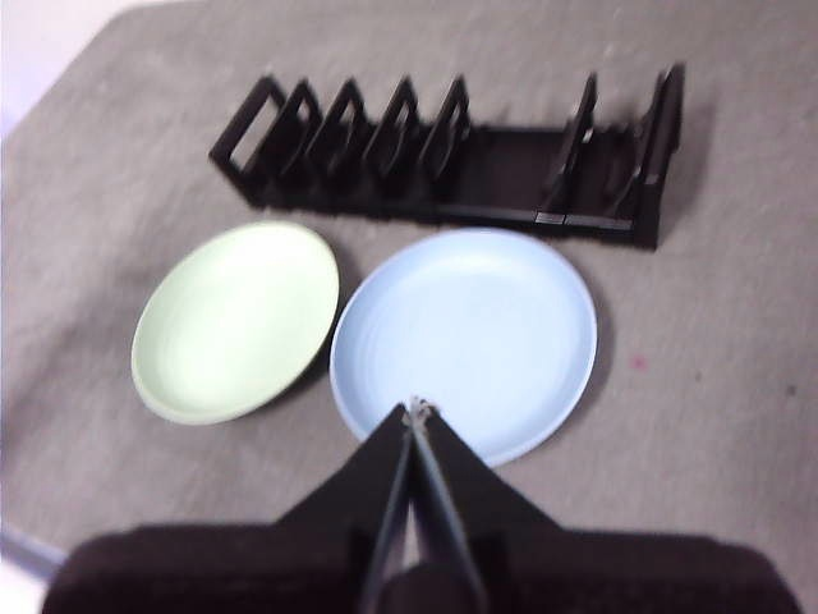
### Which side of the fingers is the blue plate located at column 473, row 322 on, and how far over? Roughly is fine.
Approximately 4 centimetres to the right.

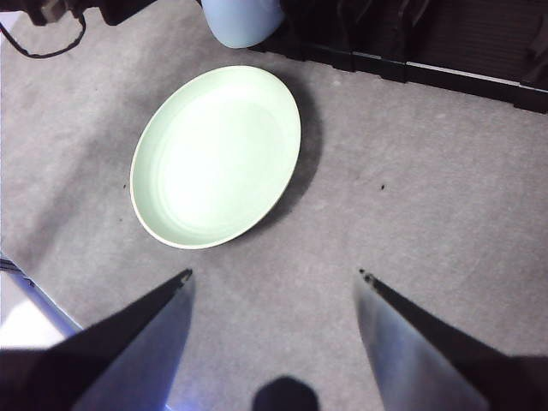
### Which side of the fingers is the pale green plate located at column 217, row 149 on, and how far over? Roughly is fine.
Approximately 7 centimetres to the left.

